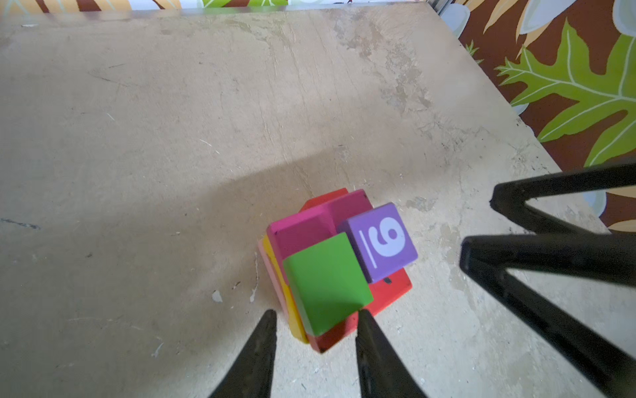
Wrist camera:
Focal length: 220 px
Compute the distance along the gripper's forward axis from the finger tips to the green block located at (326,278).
0.3 inches
